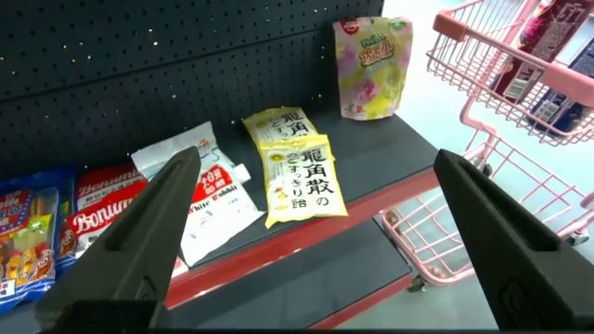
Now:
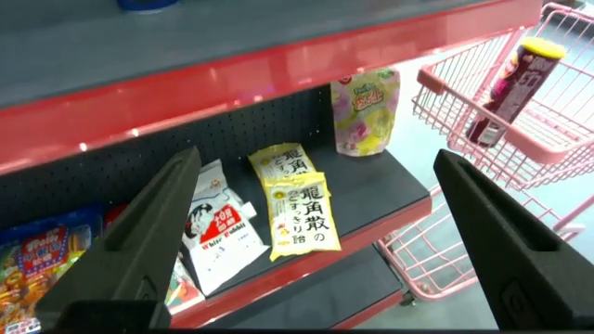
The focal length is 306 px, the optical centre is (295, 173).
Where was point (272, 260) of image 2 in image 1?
[268, 227]
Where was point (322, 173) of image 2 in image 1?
[325, 136]
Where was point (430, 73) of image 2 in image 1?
[449, 17]
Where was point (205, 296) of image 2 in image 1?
[189, 266]
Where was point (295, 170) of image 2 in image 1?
[295, 132]
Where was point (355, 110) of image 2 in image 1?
[363, 65]
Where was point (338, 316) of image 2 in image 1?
[339, 303]
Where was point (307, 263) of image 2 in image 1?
[309, 232]
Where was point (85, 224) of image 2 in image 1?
[53, 187]
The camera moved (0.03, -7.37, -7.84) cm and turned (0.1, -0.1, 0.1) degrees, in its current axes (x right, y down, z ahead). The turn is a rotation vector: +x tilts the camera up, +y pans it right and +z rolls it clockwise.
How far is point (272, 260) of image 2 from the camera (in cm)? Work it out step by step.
Match in image 1: (268, 227)
Lens distortion: small
With the camera's turn undone = (268, 227) rotated by (-0.1, 0.1, -0.1) degrees = (269, 228)
Shift in y = 228 - 260 = -32 px
Pixels from centre = 228 - 173 = 55 px
Depth = (focal length · move down - pixels from centre · move ahead) / shift = (306 · (-7.37) - 55 · (-7.84)) / (-32) = (-2255.22 - (-431.2)) / (-32) = -1824.02 / (-32) = 57.0 cm
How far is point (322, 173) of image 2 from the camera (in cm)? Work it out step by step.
Match in image 1: (325, 136)
Lens distortion: small
With the camera's turn undone = (325, 136) rotated by (-0.1, 0.1, -0.1) degrees = (325, 136)
Shift in y = 136 - 173 = -37 px
Pixels from centre = 136 - 173 = -37 px
Depth = (focal length · move down - pixels from centre · move ahead) / shift = (306 · (-7.37) - (-37) · (-7.84)) / (-37) = (-2255.22 - 290.08) / (-37) = -2545.3 / (-37) = 68.8 cm
